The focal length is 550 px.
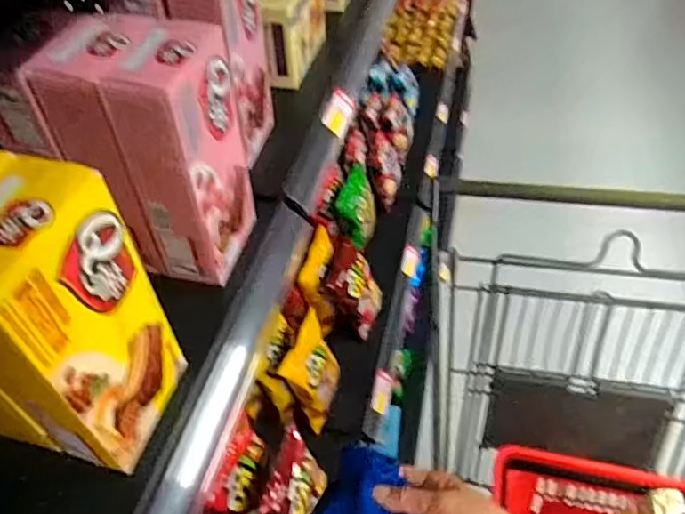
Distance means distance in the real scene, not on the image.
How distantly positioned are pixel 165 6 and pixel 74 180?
0.974 ft

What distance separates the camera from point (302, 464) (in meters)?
0.890

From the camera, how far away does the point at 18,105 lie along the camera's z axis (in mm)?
446

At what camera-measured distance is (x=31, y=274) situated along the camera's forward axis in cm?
30.2

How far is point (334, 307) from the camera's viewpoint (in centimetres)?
120.3

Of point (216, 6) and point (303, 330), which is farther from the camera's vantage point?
point (303, 330)

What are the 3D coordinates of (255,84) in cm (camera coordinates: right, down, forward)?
(-10.4, -20.8, 66.3)

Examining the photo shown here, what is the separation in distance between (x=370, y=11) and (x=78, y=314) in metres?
0.834

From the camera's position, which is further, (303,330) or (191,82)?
(303,330)

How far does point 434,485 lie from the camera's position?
49.3cm

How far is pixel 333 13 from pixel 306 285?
0.512 m

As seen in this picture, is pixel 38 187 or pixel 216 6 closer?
pixel 38 187

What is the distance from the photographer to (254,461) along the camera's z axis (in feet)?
2.969

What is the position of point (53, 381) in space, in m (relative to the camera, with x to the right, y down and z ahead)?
(-0.177, 0.077, 0.338)

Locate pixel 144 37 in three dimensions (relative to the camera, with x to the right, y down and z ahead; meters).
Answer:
(-0.162, -0.180, 0.452)

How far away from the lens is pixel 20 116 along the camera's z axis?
1.495ft

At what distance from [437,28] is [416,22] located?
94 mm

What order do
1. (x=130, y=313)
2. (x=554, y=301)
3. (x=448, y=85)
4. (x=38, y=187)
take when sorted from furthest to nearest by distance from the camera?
(x=448, y=85) → (x=554, y=301) → (x=130, y=313) → (x=38, y=187)

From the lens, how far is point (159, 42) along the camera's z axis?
0.445 metres

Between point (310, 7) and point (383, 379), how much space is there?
0.730 metres

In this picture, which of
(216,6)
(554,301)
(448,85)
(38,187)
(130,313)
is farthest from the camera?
(448,85)

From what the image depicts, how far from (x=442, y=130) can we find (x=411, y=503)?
1.332 metres

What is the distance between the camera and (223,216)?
21.13 inches
